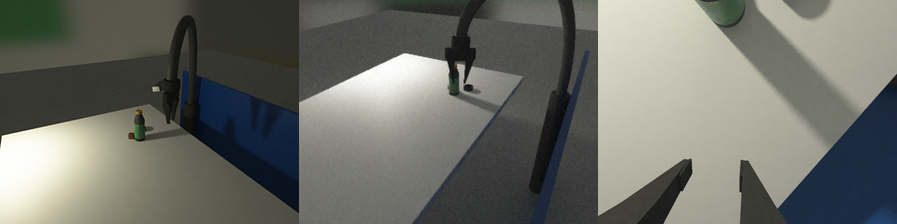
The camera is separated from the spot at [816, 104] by 24.8 cm.
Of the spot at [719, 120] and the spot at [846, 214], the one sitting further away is the spot at [846, 214].
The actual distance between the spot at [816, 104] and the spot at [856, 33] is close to 10.6 cm.
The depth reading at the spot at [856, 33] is 22.3 cm.
